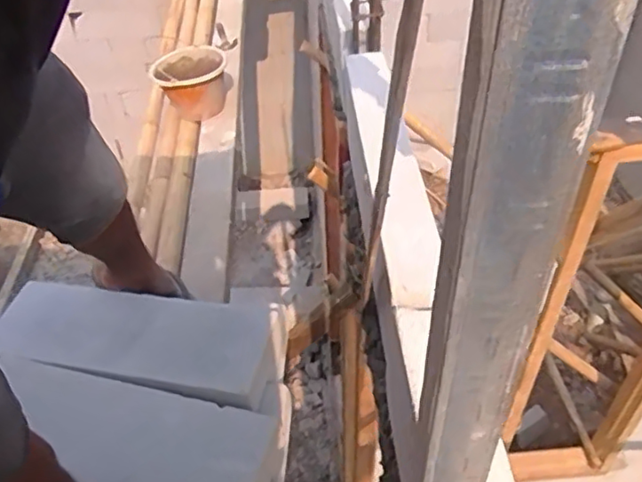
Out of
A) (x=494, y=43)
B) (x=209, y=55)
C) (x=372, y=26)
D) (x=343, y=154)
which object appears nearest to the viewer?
(x=494, y=43)

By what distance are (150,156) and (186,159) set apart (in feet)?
0.352

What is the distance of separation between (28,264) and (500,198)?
107.7 cm

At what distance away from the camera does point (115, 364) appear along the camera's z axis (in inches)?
41.54

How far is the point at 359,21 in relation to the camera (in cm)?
112.5

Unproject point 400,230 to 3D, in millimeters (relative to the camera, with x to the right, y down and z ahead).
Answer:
(97, -13, 745)

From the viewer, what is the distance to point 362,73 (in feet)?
3.446

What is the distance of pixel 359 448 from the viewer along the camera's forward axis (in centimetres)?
201.8

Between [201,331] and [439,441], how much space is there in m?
0.960

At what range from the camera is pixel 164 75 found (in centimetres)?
178.3

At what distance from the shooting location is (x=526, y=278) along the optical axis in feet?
0.713

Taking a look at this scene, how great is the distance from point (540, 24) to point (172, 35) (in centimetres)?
254.0

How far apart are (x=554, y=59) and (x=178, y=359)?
104.7 centimetres

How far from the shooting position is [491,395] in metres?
0.269

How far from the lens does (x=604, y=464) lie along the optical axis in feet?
7.282

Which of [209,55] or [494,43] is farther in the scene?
[209,55]

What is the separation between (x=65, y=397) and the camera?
0.948m

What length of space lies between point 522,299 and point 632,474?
2.462 meters

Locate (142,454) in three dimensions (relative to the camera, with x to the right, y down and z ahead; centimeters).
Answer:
(-27.9, 33.4, 93.0)

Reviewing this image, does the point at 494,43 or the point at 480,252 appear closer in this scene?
the point at 494,43

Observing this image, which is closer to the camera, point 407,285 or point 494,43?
point 494,43

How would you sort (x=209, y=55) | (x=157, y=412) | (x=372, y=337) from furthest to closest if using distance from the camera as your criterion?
1. (x=209, y=55)
2. (x=157, y=412)
3. (x=372, y=337)

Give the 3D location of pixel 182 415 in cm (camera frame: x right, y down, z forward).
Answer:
(-23.5, 29.5, 100.9)
